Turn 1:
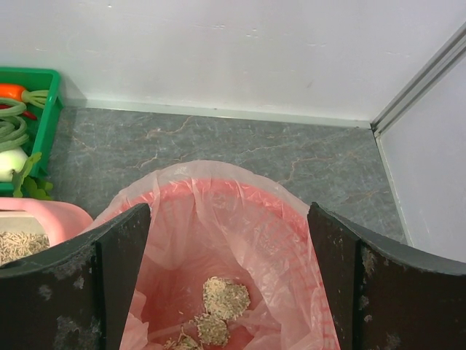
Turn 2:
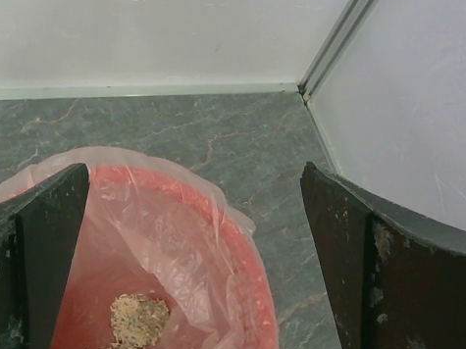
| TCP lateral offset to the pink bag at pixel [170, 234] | 2 centimetres left |
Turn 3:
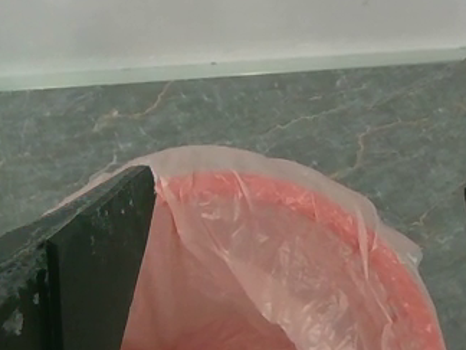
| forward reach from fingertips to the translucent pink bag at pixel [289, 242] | 9 centimetres |
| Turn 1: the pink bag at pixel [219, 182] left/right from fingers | 1 centimetre left |
